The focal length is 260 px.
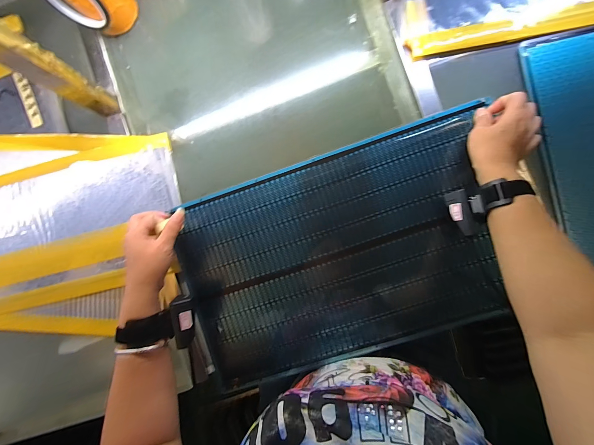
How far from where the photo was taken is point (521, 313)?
0.283m

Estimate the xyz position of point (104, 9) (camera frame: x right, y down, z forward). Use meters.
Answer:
(-0.287, -0.318, 0.385)

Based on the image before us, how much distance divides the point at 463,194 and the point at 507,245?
96mm

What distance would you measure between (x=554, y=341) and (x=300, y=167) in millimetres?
361

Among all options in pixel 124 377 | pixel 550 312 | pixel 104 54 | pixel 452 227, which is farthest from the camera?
pixel 104 54

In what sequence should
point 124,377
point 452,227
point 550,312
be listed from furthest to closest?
1. point 452,227
2. point 124,377
3. point 550,312

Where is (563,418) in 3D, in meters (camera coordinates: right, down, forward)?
(0.223, 0.165, 0.216)

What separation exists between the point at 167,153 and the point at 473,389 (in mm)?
1155

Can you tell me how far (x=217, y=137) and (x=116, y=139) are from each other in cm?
16.3

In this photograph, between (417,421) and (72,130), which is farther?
(72,130)

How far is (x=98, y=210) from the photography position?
17.08 inches

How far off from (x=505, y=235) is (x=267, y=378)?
402 mm

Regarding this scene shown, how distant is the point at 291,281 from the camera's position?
0.426 m

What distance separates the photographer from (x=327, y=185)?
422 mm

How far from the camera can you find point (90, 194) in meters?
0.429

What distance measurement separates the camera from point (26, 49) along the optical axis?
29.8 centimetres

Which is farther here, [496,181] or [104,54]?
[104,54]

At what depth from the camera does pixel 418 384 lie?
370 mm

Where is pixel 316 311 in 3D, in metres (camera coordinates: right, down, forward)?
(0.031, 0.145, 0.421)

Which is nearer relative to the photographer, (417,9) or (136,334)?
(136,334)

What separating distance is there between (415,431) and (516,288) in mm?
194

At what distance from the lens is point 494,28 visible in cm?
39.8

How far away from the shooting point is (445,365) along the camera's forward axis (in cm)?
95.0
